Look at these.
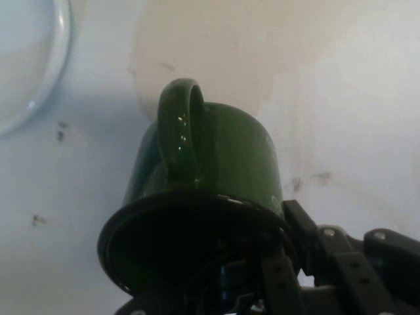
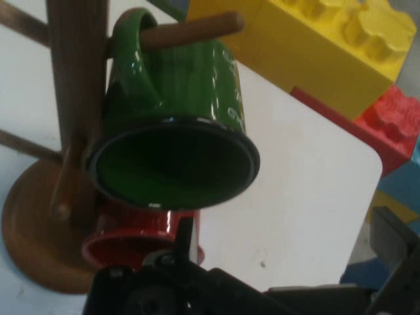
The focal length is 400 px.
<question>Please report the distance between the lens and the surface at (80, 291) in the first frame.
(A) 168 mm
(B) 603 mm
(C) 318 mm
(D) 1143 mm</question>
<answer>(C)</answer>
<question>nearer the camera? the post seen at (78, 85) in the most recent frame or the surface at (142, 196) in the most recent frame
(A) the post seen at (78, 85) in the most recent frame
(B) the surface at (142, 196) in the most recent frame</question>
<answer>(A)</answer>
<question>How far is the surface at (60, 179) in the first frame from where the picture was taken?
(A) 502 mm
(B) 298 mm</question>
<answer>(B)</answer>
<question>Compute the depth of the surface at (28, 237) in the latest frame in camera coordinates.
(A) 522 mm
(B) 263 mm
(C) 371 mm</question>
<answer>(C)</answer>
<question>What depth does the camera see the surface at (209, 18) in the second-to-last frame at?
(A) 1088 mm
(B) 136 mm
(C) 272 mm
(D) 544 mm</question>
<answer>(C)</answer>
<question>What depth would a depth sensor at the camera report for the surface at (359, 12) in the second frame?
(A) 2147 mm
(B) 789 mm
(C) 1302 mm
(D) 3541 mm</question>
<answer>(B)</answer>
